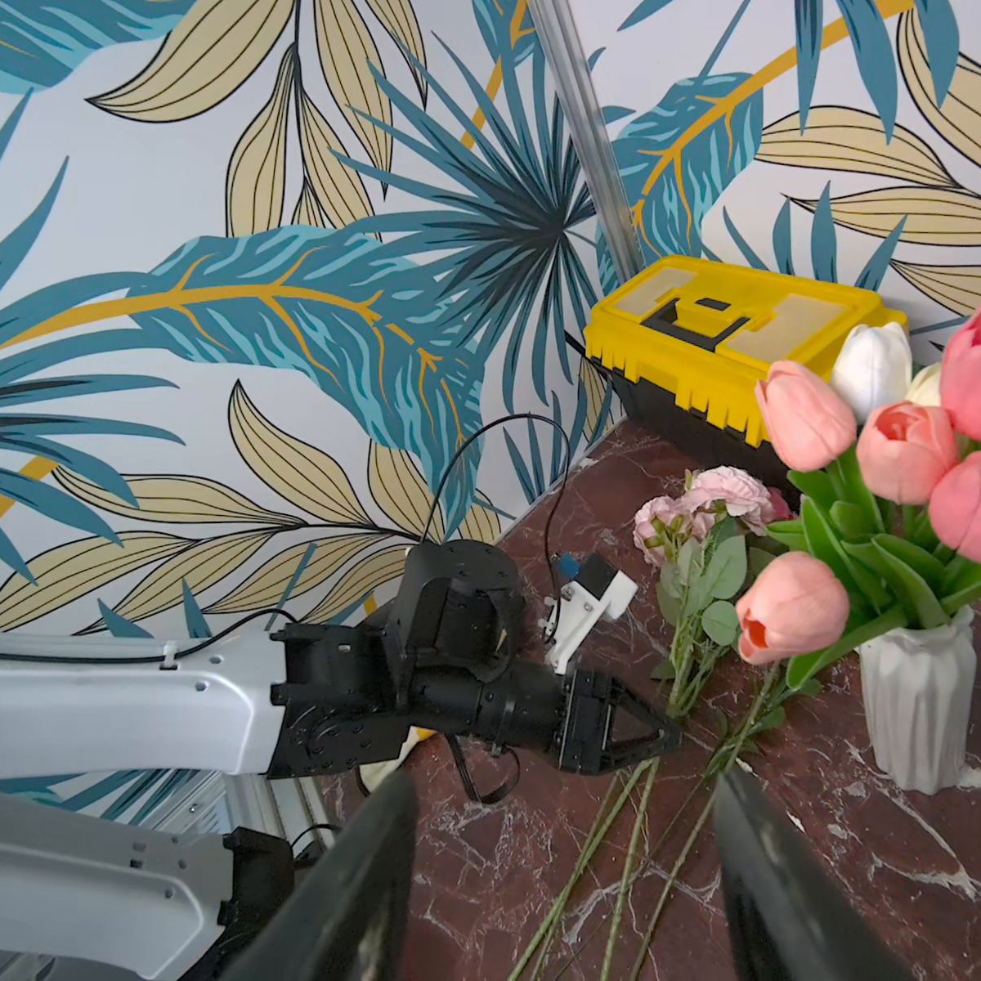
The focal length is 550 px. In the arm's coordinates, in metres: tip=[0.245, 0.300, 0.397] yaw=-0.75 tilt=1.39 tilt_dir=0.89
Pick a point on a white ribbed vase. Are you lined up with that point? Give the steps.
White ribbed vase: pixel (920, 665)
Going straight down, the gripper lands: below the image
Offset right in the image ≈ 0.126 m
Offset up in the image ≈ 0.141 m
Image right, in the arm's axes = (cos(yaw), sin(yaw)) = (cos(-0.75), sin(-0.75)) = (0.732, -0.682)
Image up, in the arm's axes = (-sin(yaw), cos(yaw)) = (0.682, 0.732)
Move = offset right × image right + offset up × image up = 0.126 × (0.732, -0.682) + 0.141 × (0.682, 0.732) = (0.188, 0.017) m
Target = tip + move = (0.245, 0.300) + (0.188, 0.017) = (0.433, 0.317) m
Length of the move = √(0.188² + 0.017²) = 0.189 m
Lined up (within 0.02 m)? 0.189 ≥ 0.02, so no
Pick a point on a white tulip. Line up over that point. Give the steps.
White tulip: pixel (871, 373)
Going straight down, the gripper lands: below the image
Offset right in the image ≈ 0.121 m
Offset up in the image ≈ 0.175 m
Image right, in the arm's axes = (cos(yaw), sin(yaw)) = (cos(-0.75), sin(-0.75)) = (0.732, -0.682)
Image up, in the arm's axes = (-sin(yaw), cos(yaw)) = (0.682, 0.732)
Move = offset right × image right + offset up × image up = 0.121 × (0.732, -0.682) + 0.175 × (0.682, 0.732) = (0.208, 0.046) m
Target = tip + move = (0.245, 0.300) + (0.208, 0.046) = (0.453, 0.346) m
Length of the move = √(0.208² + 0.046²) = 0.213 m
Lined up to begin with (within 0.02 m)? 0.213 ≥ 0.02, so no
